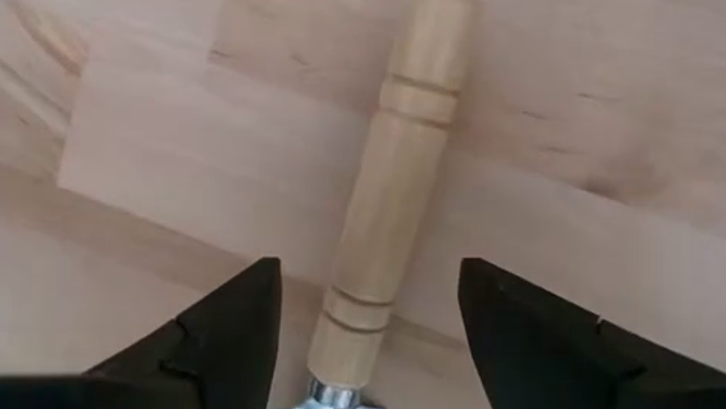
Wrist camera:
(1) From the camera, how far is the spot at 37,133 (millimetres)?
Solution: The spot at 37,133 sits about 134 mm away.
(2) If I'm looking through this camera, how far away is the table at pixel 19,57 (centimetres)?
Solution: It's about 13.1 cm away.
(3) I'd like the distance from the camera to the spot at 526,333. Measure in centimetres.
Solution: The spot at 526,333 sits about 7.8 cm away.
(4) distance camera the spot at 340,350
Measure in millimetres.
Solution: 120 mm.
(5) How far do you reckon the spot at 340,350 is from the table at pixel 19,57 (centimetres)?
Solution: It comes to 12.0 cm.
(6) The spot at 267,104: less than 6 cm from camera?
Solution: No
